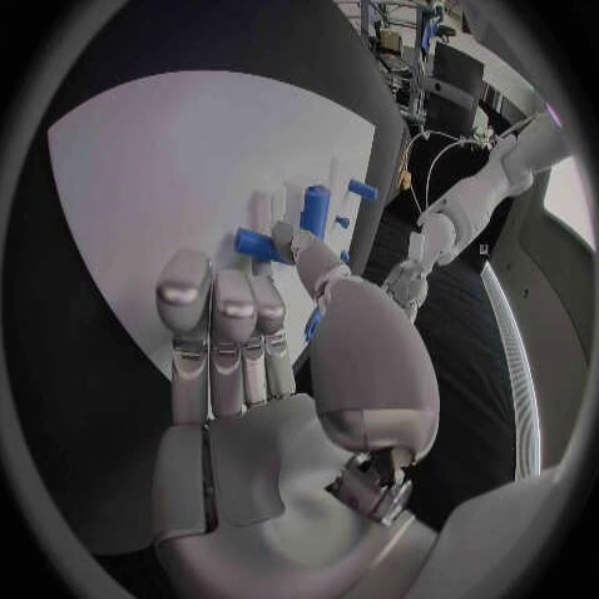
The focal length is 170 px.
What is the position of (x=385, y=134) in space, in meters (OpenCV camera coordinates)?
(0.207, -0.315, 0.300)

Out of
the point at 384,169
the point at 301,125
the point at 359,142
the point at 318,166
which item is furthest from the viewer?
the point at 384,169

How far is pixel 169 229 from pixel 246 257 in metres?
0.067

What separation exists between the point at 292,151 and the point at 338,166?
0.096 m

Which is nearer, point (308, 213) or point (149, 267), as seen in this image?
point (149, 267)

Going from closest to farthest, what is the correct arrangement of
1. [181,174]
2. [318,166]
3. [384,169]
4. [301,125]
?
[181,174], [301,125], [318,166], [384,169]

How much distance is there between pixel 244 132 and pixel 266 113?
0.070 ft

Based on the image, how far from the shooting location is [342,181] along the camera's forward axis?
21.2 cm

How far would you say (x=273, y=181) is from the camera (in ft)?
0.402

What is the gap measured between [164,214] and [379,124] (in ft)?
1.257

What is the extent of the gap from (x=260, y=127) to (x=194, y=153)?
4.9 cm

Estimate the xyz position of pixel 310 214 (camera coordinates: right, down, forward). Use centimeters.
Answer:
(0.9, -5.9, 14.0)

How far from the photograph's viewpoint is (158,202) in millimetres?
63

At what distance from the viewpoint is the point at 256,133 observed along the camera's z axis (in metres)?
0.090

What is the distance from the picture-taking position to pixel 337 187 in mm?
207

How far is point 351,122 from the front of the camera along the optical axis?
0.169 metres

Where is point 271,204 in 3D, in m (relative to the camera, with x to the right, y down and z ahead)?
(-0.023, -0.063, 0.131)

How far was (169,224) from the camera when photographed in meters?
0.073

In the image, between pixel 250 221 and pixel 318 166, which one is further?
pixel 318 166

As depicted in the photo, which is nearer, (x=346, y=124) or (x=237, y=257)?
(x=237, y=257)

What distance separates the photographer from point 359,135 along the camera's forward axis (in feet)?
0.651

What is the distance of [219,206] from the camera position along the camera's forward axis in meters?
0.096
